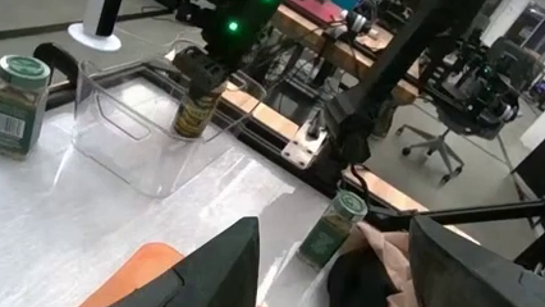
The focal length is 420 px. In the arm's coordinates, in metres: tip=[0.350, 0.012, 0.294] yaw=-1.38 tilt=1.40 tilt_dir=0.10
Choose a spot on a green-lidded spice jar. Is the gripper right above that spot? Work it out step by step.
Green-lidded spice jar: pixel (23, 72)
Going straight down, the gripper lands: below the picture
Gap right in the picture: about -0.228 m
Gap up in the picture: about 0.315 m
Picture right, in the arm's axes = (cos(yaw), sin(yaw)) = (cos(-1.38), sin(-1.38)) = (0.190, -0.982)
Picture up, in the arm's axes = (-sin(yaw), cos(yaw)) = (0.982, 0.190)
Move = gap right * picture right + gap up * picture up = -0.228 * (0.190, -0.982) + 0.315 * (0.982, 0.190) = (0.266, 0.284) m
Target = tip + move = (0.350, 0.012) + (0.266, 0.284) = (0.616, 0.296) m
Length of the move = sqrt(0.266^2 + 0.284^2) = 0.389 m
Lined up (within 0.02 m)? 0.389 >= 0.02, so no
